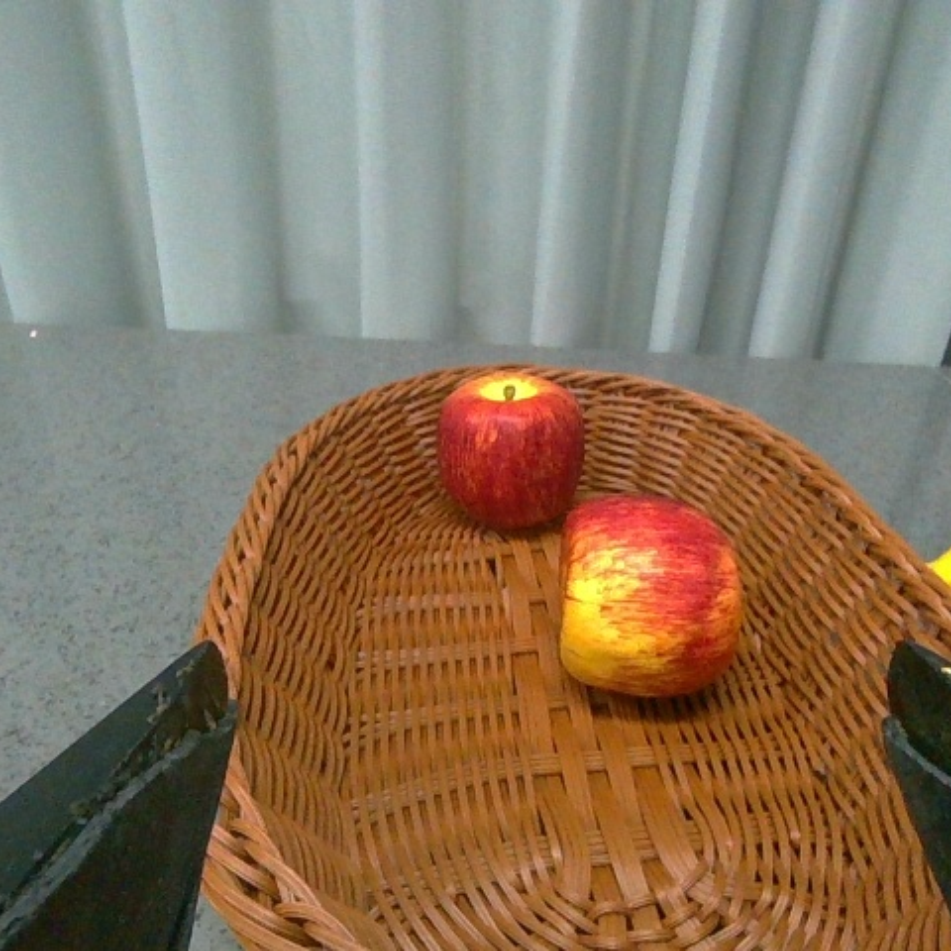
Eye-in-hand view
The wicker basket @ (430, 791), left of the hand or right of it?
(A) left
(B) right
A
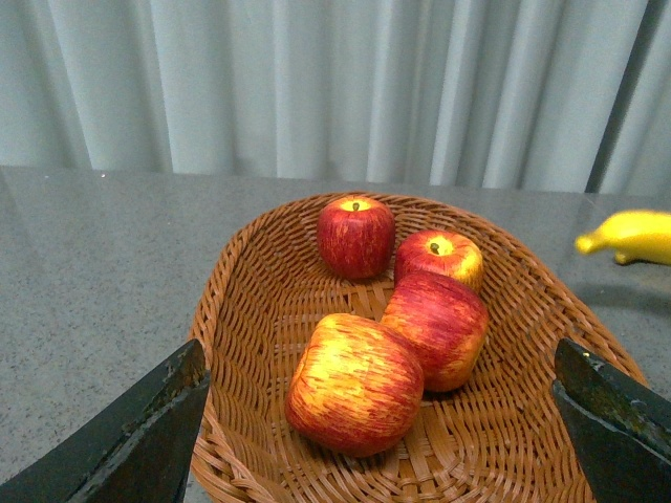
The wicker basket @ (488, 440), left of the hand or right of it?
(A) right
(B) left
A
